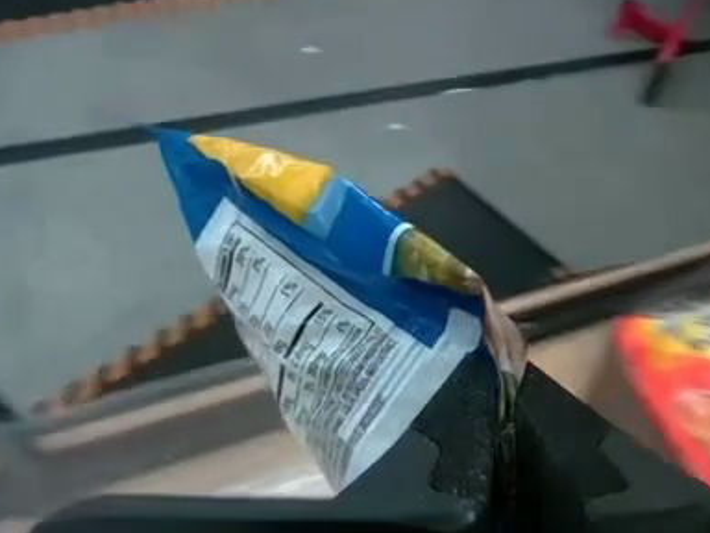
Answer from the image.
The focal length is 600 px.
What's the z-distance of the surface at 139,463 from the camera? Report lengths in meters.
0.334 m

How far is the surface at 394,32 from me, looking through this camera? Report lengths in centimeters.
207.7 cm

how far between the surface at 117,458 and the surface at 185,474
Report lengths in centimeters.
3.6 cm

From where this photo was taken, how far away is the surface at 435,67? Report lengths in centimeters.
196.8 cm

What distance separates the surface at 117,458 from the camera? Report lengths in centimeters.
33.0 cm

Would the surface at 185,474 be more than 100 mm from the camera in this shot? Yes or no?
yes

